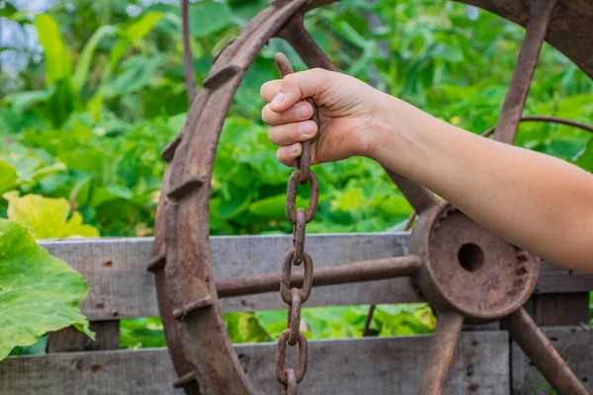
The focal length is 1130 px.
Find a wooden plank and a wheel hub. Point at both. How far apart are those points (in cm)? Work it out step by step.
Wooden plank: pixel (84, 341), depth: about 133.1 cm
Wheel hub: pixel (470, 267), depth: about 133.6 cm
Difference across the image: about 46.3 cm
Depth difference = 133.6 - 133.1 = 0.5 cm
Total distance = sqrt(difference across the image^2 + depth difference^2) = sqrt(46.3^2 + 0.5^2) = 46.3 cm
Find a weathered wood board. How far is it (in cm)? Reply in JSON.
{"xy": [246, 261], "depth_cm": 137.2}
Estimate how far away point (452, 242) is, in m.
1.319
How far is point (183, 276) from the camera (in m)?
1.170
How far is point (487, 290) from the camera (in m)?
1.315
